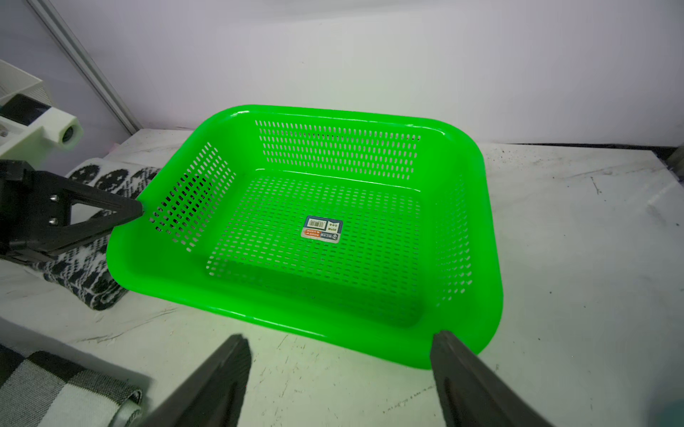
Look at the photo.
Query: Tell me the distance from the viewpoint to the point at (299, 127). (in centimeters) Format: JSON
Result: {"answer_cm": 35.9}
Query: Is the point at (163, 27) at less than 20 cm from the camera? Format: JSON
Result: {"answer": false}
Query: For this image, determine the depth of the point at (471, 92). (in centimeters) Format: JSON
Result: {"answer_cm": 41.4}
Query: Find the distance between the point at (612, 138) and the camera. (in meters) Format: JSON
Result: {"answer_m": 0.405}
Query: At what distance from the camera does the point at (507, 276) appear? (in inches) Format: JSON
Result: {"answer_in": 11.4}
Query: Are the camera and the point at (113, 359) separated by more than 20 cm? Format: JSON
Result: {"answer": true}
